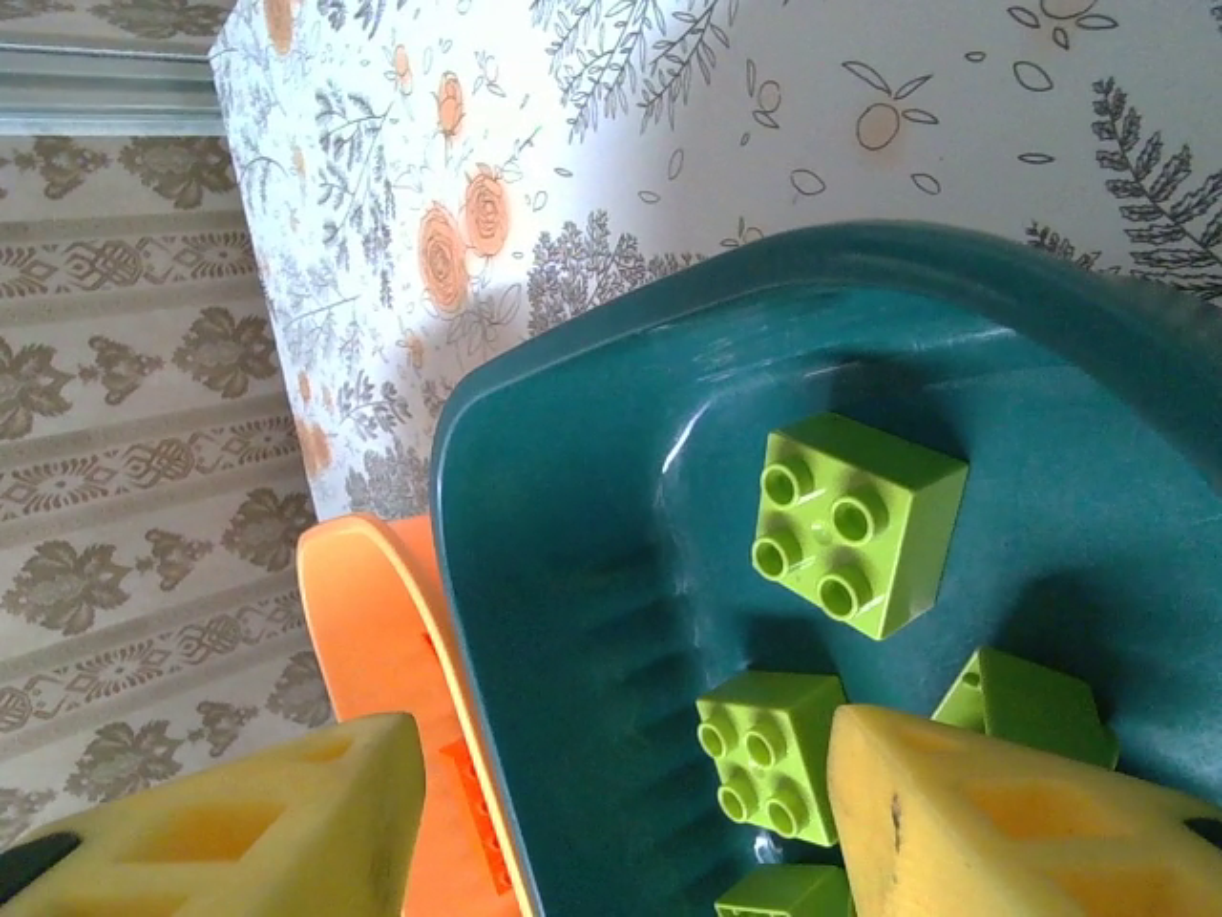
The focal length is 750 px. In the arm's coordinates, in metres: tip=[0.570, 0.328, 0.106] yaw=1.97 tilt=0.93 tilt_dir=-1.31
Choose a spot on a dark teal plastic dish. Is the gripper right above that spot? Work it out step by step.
Dark teal plastic dish: pixel (554, 574)
Spot straight below the gripper: (934, 575)
Error right in the picture: about -0.088 m
Error up in the picture: about -0.026 m
Picture right, in the arm's axes = (cos(yaw), sin(yaw)) = (cos(1.97), sin(1.97)) = (-0.389, 0.921)
Picture up, in the arm's axes = (-sin(yaw), cos(yaw)) = (-0.921, -0.389)
Move = error right * picture right + error up * picture up = -0.088 * (-0.389, 0.921) + (-0.026) * (-0.921, -0.389) = (0.058, -0.071) m
New position = tip + move = (0.570, 0.328) + (0.058, -0.071) = (0.628, 0.257) m
Distance to move = sqrt(0.058^2 + (-0.071)^2) = 0.092 m
Lined up (within 0.02 m)? 0.092 >= 0.02, so no
